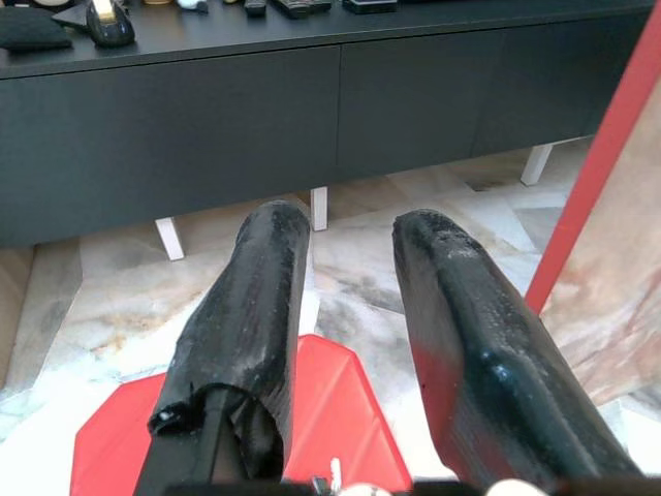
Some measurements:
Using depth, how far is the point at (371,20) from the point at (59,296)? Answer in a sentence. The real-world distance between the point at (371,20) and the point at (59,296) is approximately 38.3 inches.
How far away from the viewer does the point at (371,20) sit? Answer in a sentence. The photo places the point at (371,20) at a depth of 33.1 inches.
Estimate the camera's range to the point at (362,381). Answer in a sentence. Relative to the camera, the point at (362,381) sits at a depth of 16.1 inches.
